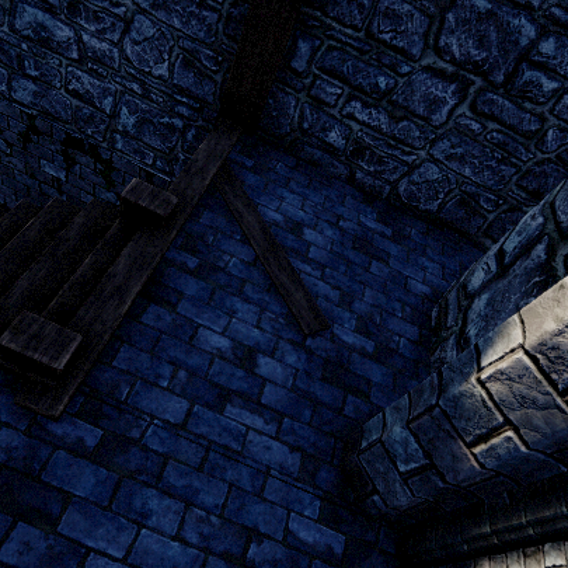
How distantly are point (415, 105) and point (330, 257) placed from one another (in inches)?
61.0

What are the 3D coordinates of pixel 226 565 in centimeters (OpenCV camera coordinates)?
(-29, 145, 213)

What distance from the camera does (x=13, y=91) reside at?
16.7ft

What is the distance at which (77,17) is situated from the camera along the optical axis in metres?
4.42

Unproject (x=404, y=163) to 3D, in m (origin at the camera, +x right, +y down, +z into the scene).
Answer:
(1.14, -1.14, 4.66)

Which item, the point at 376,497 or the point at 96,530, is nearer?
the point at 96,530

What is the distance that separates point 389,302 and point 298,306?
92 cm

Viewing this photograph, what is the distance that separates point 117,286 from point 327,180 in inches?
104

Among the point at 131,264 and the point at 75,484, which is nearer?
the point at 75,484

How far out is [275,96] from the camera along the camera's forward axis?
450 cm

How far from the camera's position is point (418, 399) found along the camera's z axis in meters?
2.29

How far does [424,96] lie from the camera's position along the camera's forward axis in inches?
167

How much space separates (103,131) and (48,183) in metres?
1.32

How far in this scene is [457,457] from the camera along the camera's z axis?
203 centimetres

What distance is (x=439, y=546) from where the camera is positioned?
88.2 inches

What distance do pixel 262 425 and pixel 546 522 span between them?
1.50m

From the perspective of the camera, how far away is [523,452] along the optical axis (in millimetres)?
1800

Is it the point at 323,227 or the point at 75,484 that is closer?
the point at 75,484

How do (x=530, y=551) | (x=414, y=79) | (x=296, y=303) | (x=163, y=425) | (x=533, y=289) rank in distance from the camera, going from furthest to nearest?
1. (x=414, y=79)
2. (x=296, y=303)
3. (x=533, y=289)
4. (x=163, y=425)
5. (x=530, y=551)

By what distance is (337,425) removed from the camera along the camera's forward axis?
293 centimetres

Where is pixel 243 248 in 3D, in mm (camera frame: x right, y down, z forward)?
(-341, -265, 3660)

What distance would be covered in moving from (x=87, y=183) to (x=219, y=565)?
4992mm

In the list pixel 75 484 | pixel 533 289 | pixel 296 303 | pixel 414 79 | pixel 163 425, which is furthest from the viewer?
pixel 414 79
